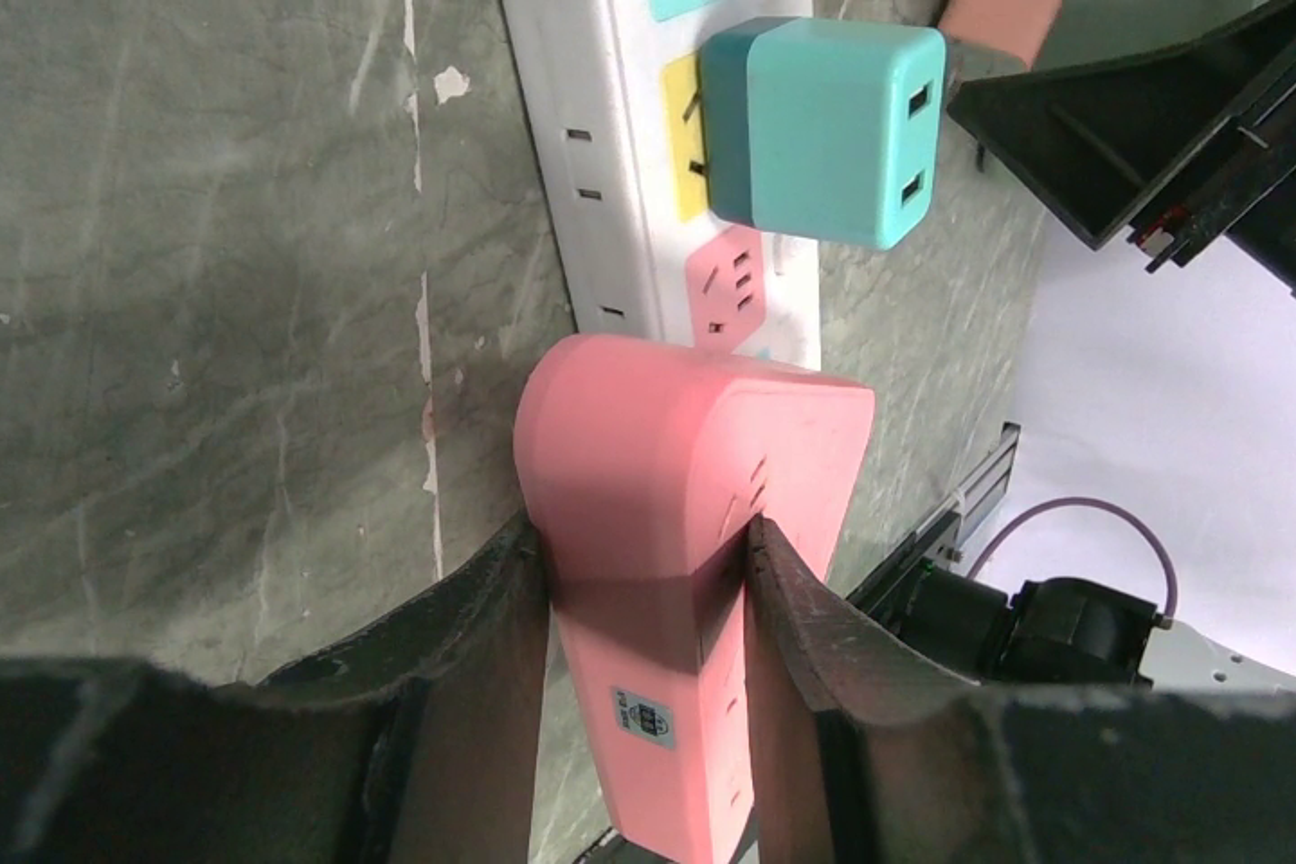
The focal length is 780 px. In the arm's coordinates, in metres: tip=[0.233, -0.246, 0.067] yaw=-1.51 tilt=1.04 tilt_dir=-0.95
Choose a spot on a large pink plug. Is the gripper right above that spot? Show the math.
Large pink plug: at (699, 432)
Where the gripper would land: (452, 453)
Gap right in the picture ≈ -0.019 m, ignoring height (the point only appears right of the landing spot because of the viewpoint)
Gap up in the picture ≈ 0.032 m
Picture right, in the arm's axes = (cos(yaw), sin(yaw)) = (cos(-1.51), sin(-1.51)) = (0.061, -0.998)
Picture up, in the arm's axes = (-sin(yaw), cos(yaw)) = (0.998, 0.061)
Move = gap right × picture right + gap up × picture up = -0.019 × (0.061, -0.998) + 0.032 × (0.998, 0.061) = (0.031, 0.021) m
Goal = tip + move = (0.233, -0.246) + (0.031, 0.021) = (0.264, -0.225) m
Length of the move = √(0.031² + 0.021²) = 0.037 m
Lined up (within 0.02 m)? 0.037 ≥ 0.02, so no
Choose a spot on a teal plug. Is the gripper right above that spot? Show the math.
Teal plug: at (825, 126)
Where the gripper would land: (452, 453)
Gap right in the picture ≈ 0.047 m
Gap up in the picture ≈ 0.071 m
Picture right, in the arm's axes = (cos(yaw), sin(yaw)) = (cos(-1.51), sin(-1.51)) = (0.061, -0.998)
Picture up, in the arm's axes = (-sin(yaw), cos(yaw)) = (0.998, 0.061)
Move = gap right × picture right + gap up × picture up = 0.047 × (0.061, -0.998) + 0.071 × (0.998, 0.061) = (0.074, -0.043) m
Goal = tip + move = (0.233, -0.246) + (0.074, -0.043) = (0.307, -0.289) m
Length of the move = √(0.074² + (-0.043)²) = 0.086 m
Lined up (within 0.02 m)? 0.086 ≥ 0.02, so no
